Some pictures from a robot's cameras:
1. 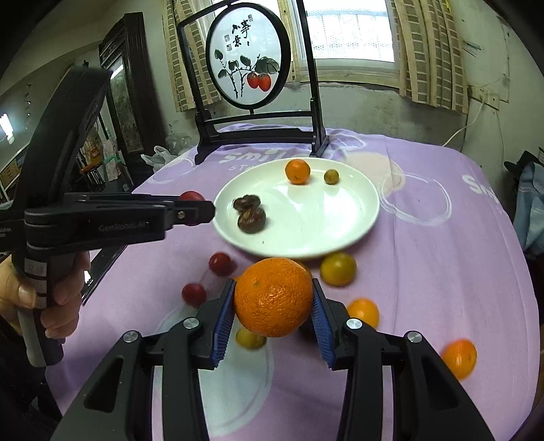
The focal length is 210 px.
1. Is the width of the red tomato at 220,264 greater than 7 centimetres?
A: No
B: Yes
A
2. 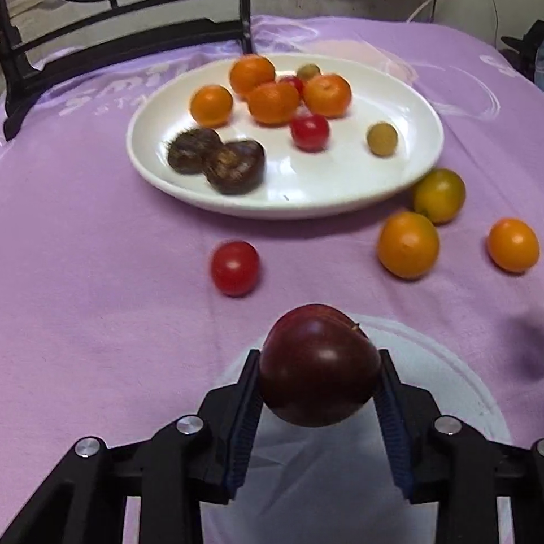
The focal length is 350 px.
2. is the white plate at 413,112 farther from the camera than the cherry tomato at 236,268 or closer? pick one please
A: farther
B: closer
A
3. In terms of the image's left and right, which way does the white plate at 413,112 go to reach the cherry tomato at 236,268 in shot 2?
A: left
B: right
A
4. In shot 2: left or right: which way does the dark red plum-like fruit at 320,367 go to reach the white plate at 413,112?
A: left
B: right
B
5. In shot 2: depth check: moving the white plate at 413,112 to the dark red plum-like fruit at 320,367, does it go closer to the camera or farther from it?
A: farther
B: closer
B
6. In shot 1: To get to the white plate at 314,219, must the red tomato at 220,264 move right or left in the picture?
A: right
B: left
A
